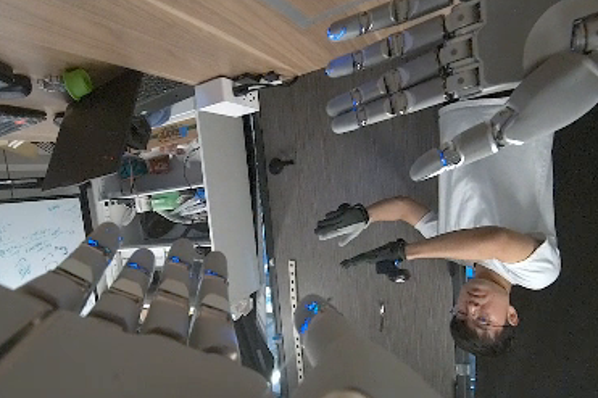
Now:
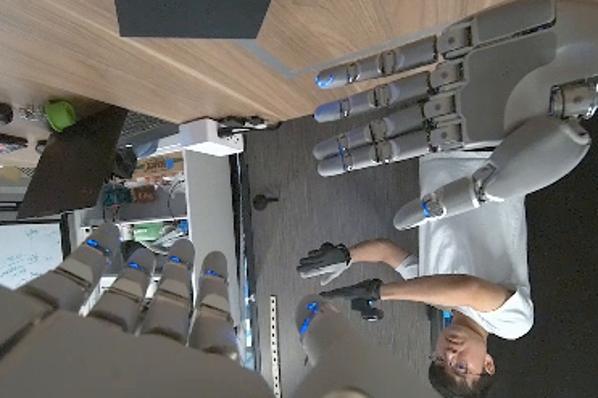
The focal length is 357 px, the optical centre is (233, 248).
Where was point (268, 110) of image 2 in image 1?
[283, 64]
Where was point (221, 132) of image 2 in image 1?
[237, 91]
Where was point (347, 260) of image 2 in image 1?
[365, 219]
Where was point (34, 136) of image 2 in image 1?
[52, 108]
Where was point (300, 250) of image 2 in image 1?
[318, 212]
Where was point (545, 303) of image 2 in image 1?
[572, 250]
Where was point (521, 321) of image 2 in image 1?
[549, 270]
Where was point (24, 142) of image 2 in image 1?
[43, 115]
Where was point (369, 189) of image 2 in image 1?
[388, 145]
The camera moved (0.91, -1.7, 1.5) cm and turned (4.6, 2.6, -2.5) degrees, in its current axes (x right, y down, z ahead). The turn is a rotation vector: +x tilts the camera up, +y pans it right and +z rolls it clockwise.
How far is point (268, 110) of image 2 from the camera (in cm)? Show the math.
Match in image 1: (283, 64)
Lens distortion: small, but non-square pixels can throw off triangulation
Depth by eye ≈ 67.2 cm
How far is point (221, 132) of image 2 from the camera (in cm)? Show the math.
Match in image 1: (237, 91)
Lens distortion: small, but non-square pixels can throw off triangulation
Depth by eye ≈ 68.2 cm
